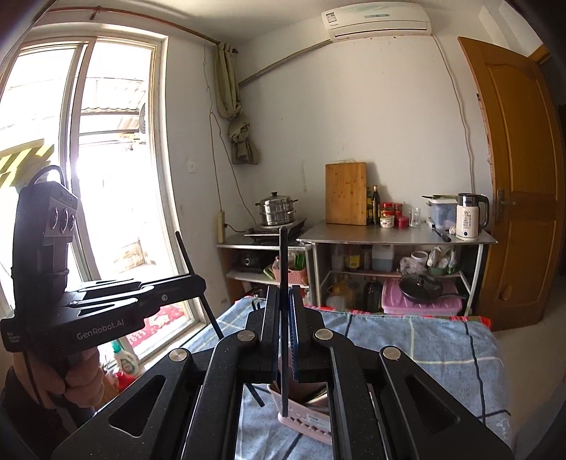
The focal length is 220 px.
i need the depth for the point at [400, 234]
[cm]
112.0 cm
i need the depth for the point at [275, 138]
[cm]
162.4 cm
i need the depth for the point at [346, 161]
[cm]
143.9 cm
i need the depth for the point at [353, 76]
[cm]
120.6 cm
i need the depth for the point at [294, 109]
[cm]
148.6 cm
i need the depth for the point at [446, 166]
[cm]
109.6 cm
